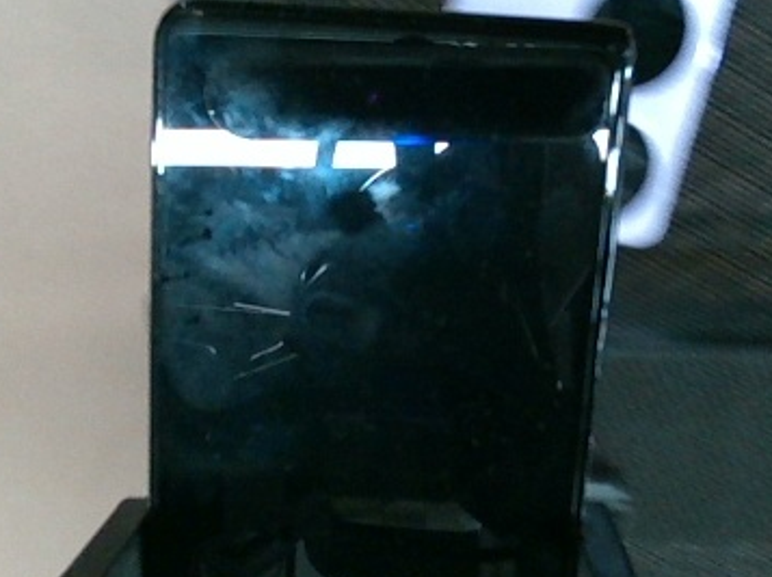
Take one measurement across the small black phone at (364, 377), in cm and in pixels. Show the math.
True span: about 7.0 cm
Edges: (153, 368), (591, 387)
Apparent span = sqrt((591 - 153)^2 + (387 - 368)^2) = 438 px
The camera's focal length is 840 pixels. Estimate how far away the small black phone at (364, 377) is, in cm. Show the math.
Distance from the camera = focal length * true span / apparent span = 840 * 7.0 / 438 = 13.4 cm
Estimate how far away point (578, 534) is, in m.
0.14
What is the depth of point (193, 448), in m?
0.14
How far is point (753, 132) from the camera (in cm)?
32.2
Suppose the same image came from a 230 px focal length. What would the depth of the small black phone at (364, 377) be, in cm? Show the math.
Distance from the camera = focal length * true span / apparent span = 230 * 7.0 / 438 = 3.7 cm
